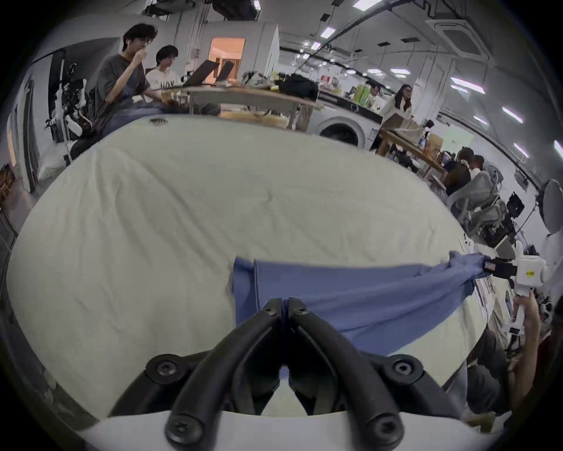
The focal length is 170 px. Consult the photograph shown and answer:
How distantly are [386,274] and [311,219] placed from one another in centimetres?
17.5

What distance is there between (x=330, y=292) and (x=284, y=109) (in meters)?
1.216

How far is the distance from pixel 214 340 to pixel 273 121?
1.543m

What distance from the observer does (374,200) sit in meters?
0.438

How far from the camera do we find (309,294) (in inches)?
7.44

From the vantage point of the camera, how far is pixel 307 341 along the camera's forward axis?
0.221 feet

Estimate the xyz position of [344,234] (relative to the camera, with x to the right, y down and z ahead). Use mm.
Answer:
(121, 17, 307)

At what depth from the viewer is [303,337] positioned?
0.071m

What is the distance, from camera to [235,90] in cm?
70.2

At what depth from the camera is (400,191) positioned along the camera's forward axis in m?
0.572

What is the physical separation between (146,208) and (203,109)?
1.441 metres

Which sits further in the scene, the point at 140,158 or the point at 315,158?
the point at 315,158

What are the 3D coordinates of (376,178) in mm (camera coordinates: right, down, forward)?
(379, -191, 584)

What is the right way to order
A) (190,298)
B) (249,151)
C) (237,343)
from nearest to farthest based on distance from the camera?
1. (237,343)
2. (190,298)
3. (249,151)

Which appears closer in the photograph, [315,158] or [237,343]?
[237,343]

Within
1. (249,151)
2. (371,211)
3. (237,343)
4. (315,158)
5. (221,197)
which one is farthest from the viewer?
(315,158)

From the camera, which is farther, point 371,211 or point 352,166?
point 352,166

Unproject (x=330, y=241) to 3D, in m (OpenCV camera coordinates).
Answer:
(0.085, 0.027, 0.285)

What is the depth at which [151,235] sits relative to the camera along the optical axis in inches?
8.01

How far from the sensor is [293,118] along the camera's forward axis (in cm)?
108.9

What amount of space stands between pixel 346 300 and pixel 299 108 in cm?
125.5

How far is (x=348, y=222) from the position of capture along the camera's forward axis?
336 millimetres

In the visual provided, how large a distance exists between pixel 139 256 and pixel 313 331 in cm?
24.0
